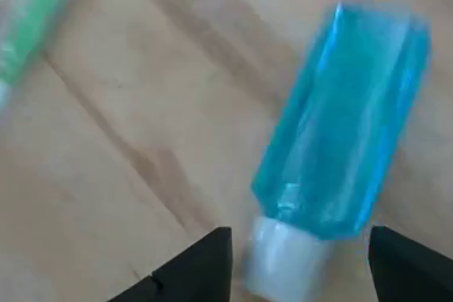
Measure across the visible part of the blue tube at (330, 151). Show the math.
Physical size ≈ 10.8 cm
Endpoints: (272, 301), (387, 4)
Apparent size = sqrt((387 - 272)^2 + (301 - 4)^2) = 318 px
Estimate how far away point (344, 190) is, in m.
0.107
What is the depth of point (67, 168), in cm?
14.3
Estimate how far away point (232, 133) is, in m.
0.135
